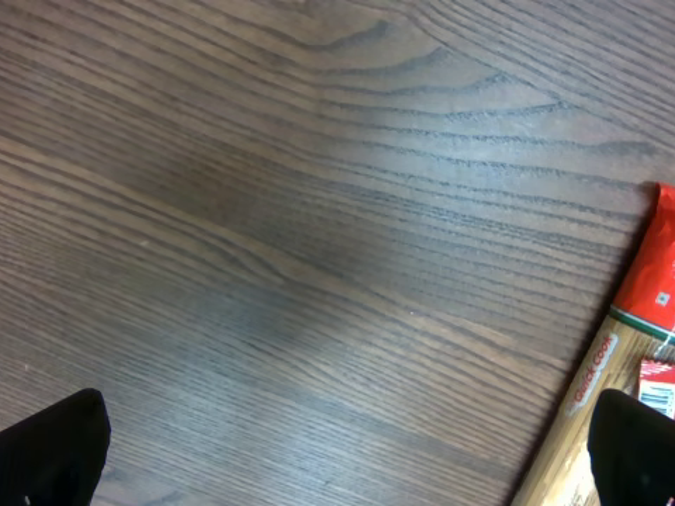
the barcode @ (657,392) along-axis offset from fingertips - 9.2 cm
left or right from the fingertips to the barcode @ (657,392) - Right
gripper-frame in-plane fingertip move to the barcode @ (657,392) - Right: 14.9 cm / down: 8.0 cm
